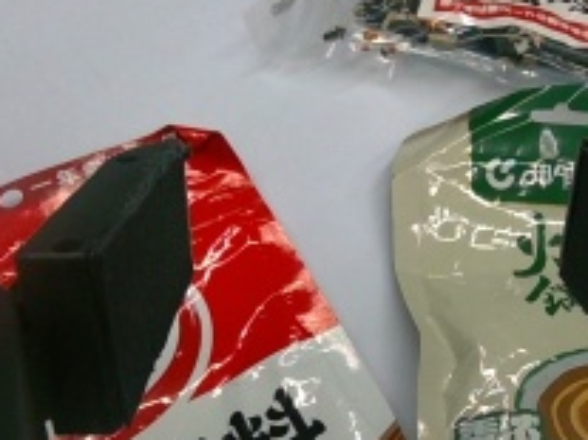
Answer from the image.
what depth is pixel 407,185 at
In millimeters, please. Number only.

225

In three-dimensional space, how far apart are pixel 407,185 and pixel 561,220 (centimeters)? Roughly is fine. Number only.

6

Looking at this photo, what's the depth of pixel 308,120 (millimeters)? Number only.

261

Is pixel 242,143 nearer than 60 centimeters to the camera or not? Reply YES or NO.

YES

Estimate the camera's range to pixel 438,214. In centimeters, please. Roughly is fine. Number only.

22

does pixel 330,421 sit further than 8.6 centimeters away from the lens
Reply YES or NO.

YES

